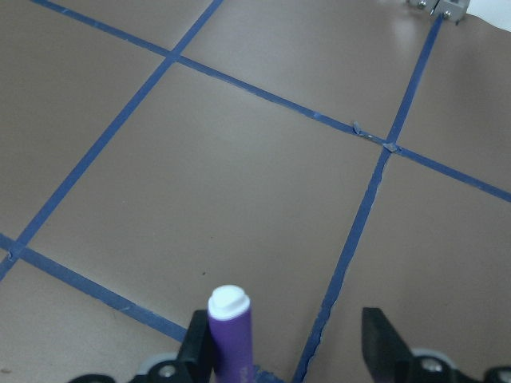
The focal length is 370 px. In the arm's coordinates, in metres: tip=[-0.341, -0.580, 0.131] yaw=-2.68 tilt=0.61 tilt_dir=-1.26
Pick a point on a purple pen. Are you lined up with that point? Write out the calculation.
Purple pen: pixel (229, 302)
Spot straight below the gripper: (258, 353)
Gap right in the picture ~ -0.025 m
Gap up in the picture ~ 0.004 m
Picture right, in the arm's axes = (cos(yaw), sin(yaw)) = (cos(-2.68), sin(-2.68)) = (-0.895, -0.445)
Picture up, in the arm's axes = (-sin(yaw), cos(yaw)) = (0.445, -0.895)
Move = gap right * picture right + gap up * picture up = -0.025 * (-0.895, -0.445) + 0.004 * (0.445, -0.895) = (0.024, 0.008) m
Goal = tip + move = (-0.341, -0.580) + (0.024, 0.008) = (-0.317, -0.572) m
Distance to move = sqrt(0.024**2 + 0.008**2) = 0.025 m
Lined up (within 0.02 m)? 0.025 >= 0.02, so no
